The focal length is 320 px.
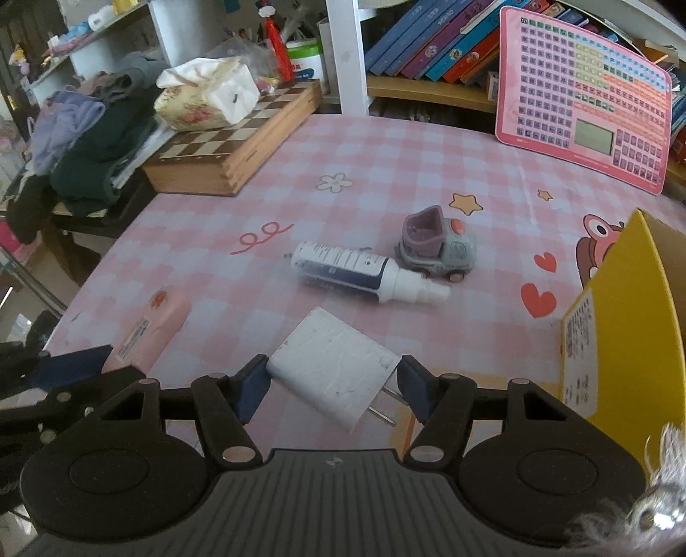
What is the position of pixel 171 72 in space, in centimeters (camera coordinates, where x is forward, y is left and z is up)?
(33.4, 22.3, 30.1)

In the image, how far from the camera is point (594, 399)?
5.00 inches

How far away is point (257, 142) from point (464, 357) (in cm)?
32.9

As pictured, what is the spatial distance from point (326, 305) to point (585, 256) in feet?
0.847

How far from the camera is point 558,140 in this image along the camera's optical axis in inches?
13.10

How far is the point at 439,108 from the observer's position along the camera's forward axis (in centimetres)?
44.1

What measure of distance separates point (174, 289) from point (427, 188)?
0.878 feet

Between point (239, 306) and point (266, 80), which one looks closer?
point (239, 306)

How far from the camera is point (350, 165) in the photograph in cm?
36.2

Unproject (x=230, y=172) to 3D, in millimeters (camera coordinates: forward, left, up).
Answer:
(329, 112, 127)

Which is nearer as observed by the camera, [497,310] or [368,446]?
[368,446]

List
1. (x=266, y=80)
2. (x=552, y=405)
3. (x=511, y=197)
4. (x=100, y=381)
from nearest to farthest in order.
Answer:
1. (x=552, y=405)
2. (x=100, y=381)
3. (x=511, y=197)
4. (x=266, y=80)

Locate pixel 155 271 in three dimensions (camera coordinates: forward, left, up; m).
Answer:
(0.296, 0.179, 0.016)

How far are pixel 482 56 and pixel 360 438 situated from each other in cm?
53.5

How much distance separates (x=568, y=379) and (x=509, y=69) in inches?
15.59

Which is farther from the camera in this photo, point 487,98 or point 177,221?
point 487,98

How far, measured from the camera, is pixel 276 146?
0.402 meters

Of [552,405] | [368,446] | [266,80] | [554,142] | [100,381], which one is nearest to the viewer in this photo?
[552,405]

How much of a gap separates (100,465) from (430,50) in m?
0.573

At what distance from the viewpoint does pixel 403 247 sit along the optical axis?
0.805 feet

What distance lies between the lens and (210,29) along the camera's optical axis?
56.2cm

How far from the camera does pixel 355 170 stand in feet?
1.162

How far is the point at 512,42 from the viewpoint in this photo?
289 millimetres
